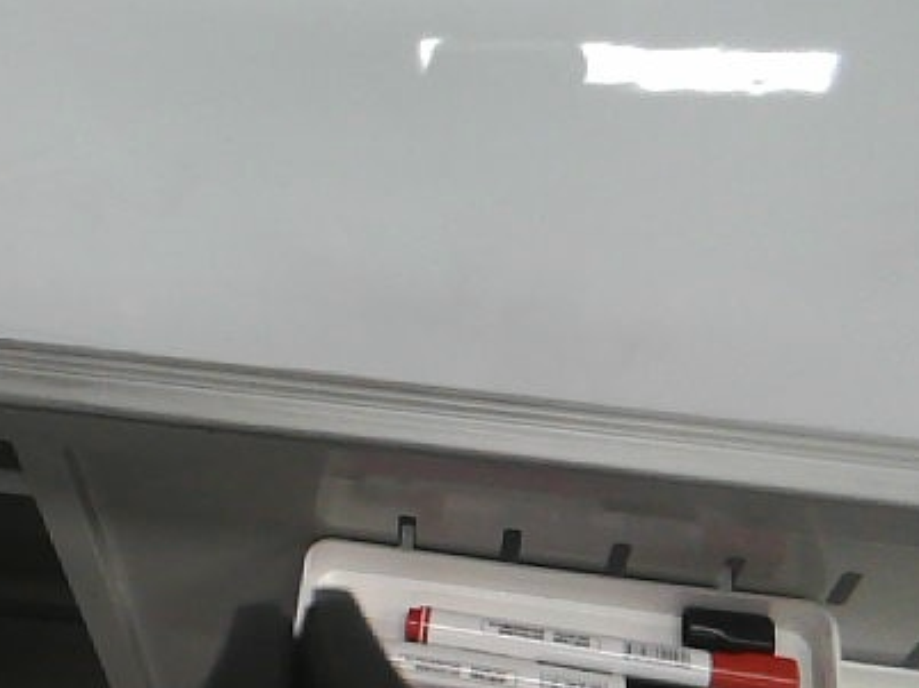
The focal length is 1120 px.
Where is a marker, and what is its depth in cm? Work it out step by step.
Position in the image: (766, 677)
Edges: (404, 626), (798, 682)
Apparent size = sqrt((798 - 404)**2 + (682 - 626)**2) = 398 px
Physical size ~ 14.4 cm
Distance = focal length * physical size / apparent size = 1120 * 14.4 / 398 = 40.5 cm
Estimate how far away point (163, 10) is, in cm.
29.7
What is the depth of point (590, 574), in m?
0.432
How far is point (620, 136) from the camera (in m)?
0.286
